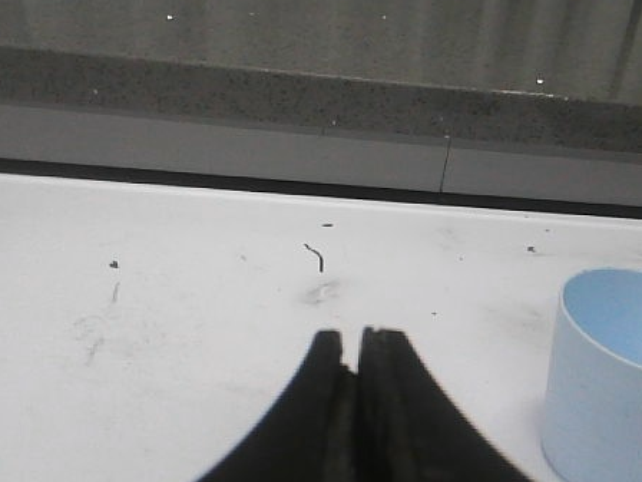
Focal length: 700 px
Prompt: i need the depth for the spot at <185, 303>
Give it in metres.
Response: 0.413

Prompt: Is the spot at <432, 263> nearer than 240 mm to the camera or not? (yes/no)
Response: No

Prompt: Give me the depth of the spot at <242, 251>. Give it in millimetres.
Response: 465

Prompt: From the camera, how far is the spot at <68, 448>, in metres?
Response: 0.317

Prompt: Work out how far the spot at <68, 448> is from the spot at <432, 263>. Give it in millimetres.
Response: 251

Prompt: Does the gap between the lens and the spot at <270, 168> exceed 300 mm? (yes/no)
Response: Yes

